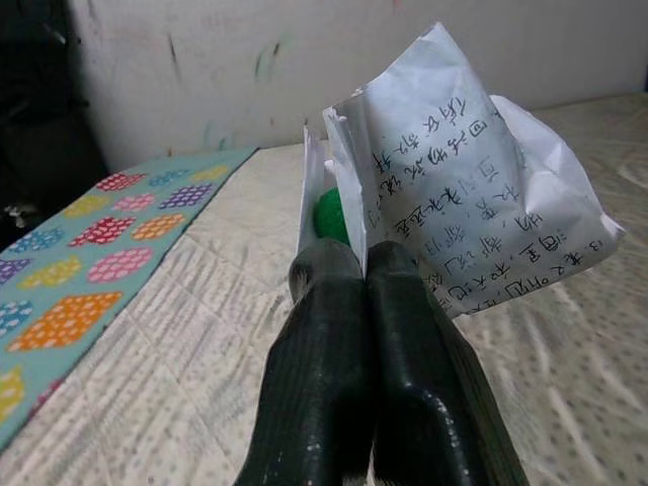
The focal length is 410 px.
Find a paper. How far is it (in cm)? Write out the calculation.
Position in the image: (496, 210)
Opposite edges: (371, 83), (532, 291)
Size in the image = √((532 − 371)² + (291 − 83)²) = 263 px
Real size ≈ 7.3 cm
Distance = focal length × real size ÷ size in the image = 410 × 7.3 ÷ 263 = 11.4 cm
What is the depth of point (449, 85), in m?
0.109
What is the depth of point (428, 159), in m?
0.114
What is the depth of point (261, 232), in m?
0.840
